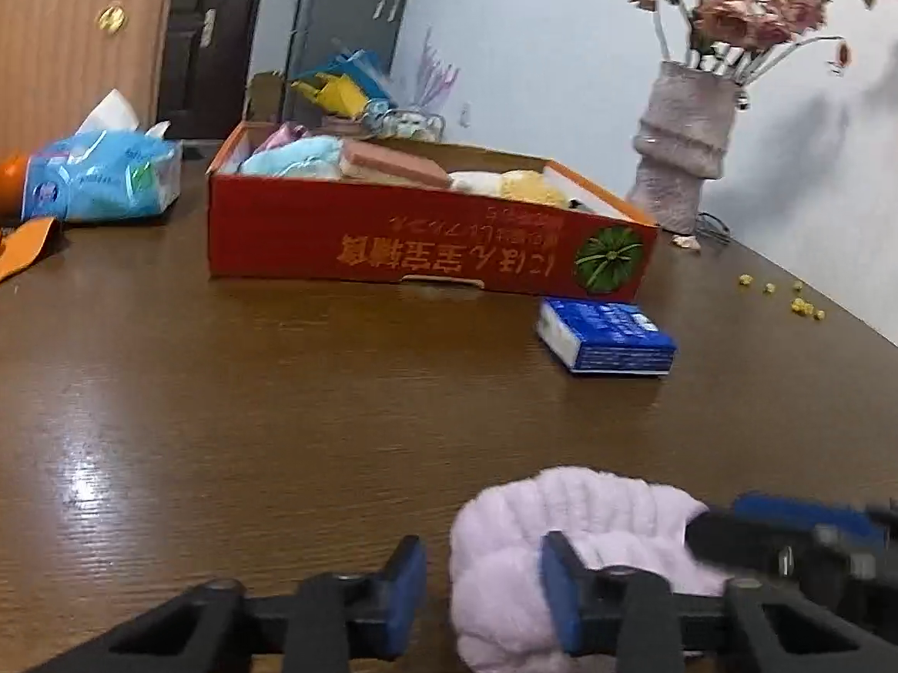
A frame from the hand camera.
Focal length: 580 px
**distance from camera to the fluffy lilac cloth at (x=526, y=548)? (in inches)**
approx. 6.4 inches

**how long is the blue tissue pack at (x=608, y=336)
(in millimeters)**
approx. 88 millimeters

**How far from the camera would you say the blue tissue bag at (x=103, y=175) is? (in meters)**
approx. 0.359 meters

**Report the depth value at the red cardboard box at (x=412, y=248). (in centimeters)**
approx. 37.0 centimeters

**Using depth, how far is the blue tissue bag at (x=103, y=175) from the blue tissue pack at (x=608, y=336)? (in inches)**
approx. 16.0 inches

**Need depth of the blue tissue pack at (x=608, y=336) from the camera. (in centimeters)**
approx. 33.1 centimeters

